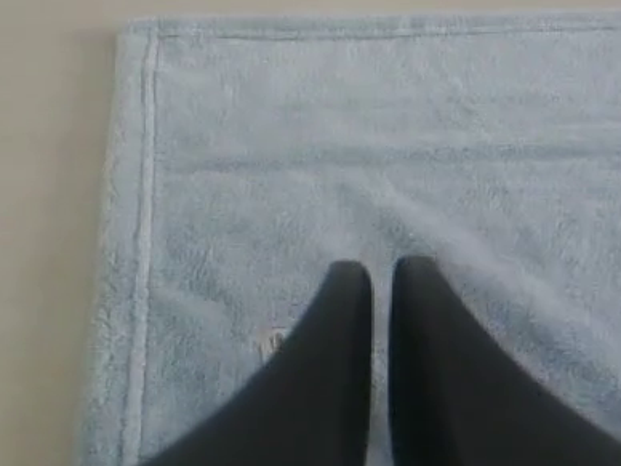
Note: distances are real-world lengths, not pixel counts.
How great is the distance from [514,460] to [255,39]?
44.1 cm

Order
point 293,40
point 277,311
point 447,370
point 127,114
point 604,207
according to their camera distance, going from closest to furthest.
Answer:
point 447,370 → point 277,311 → point 604,207 → point 127,114 → point 293,40

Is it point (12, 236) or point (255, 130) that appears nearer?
point (12, 236)

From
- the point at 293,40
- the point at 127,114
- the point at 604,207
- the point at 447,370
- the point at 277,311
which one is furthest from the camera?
the point at 293,40

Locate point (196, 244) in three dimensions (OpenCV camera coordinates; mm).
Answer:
(-51, 5, 362)

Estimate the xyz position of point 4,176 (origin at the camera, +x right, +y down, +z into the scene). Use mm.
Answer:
(-147, -28, 396)

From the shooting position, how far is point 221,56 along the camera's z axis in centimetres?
46.7

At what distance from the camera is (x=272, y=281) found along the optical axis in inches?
13.60

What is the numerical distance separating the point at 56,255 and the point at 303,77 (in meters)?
0.171

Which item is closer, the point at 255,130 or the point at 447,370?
the point at 447,370

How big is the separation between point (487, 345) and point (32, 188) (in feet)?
1.115

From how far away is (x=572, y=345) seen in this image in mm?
323

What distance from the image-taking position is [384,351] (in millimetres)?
114

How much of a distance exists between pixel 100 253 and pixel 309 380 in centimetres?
29.2

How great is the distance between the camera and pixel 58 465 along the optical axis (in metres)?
0.292

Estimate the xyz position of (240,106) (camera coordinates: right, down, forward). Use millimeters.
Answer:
(-38, -69, 431)

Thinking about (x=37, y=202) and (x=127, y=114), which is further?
(x=127, y=114)

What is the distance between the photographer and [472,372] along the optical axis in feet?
0.275

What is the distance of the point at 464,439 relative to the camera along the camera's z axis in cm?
7.0

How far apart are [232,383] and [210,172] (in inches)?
4.77

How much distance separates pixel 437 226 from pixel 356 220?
0.038m

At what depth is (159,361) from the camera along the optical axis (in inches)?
12.59

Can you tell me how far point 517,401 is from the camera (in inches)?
3.05
